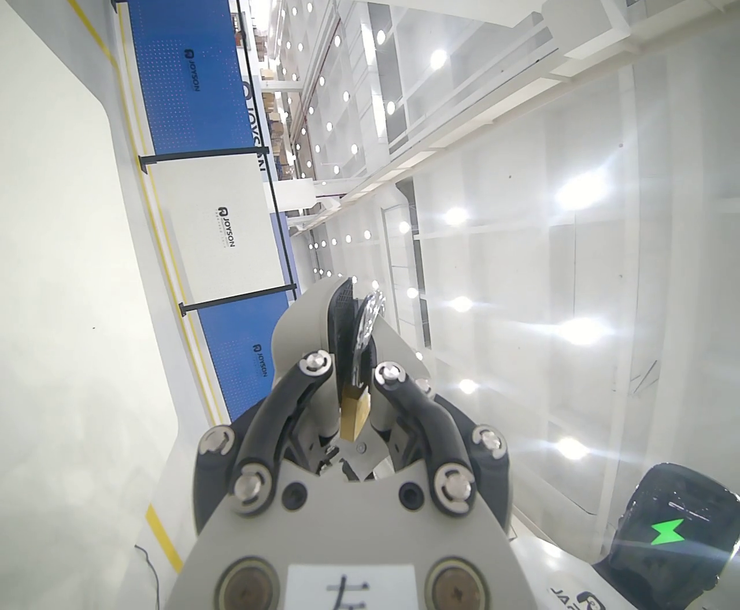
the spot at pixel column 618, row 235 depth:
174.7 in
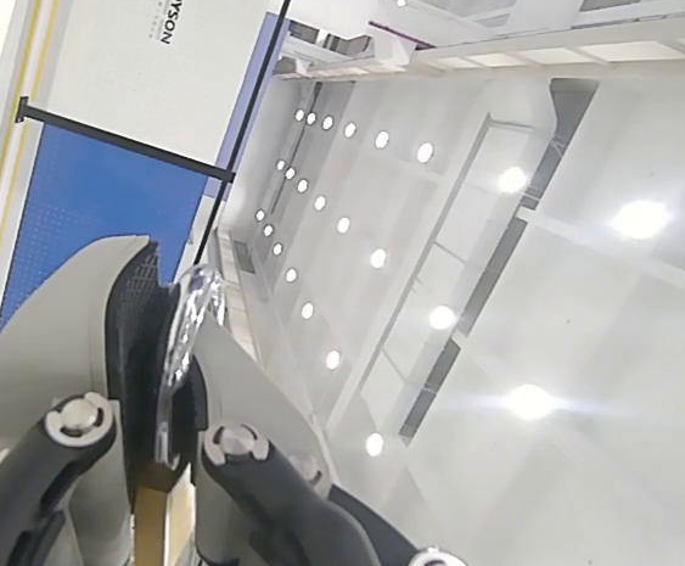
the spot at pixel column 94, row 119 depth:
116.2 in
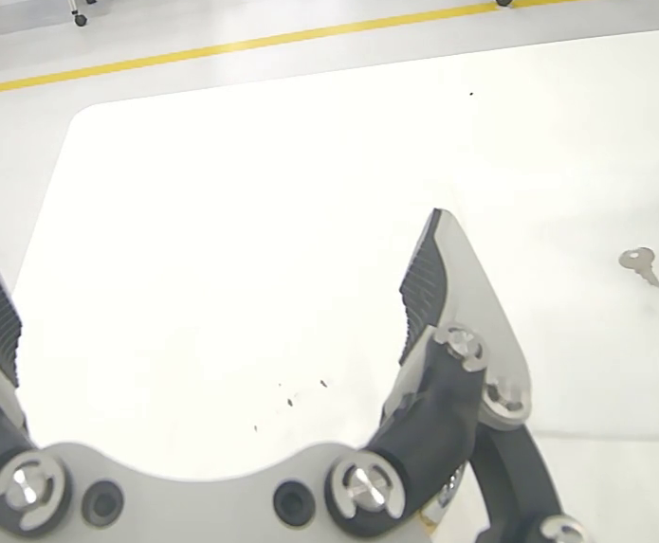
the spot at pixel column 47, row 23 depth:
88.3 in
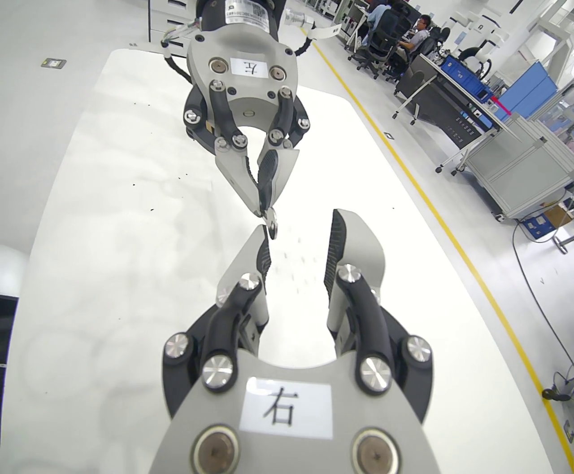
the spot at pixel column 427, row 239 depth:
15.9 in
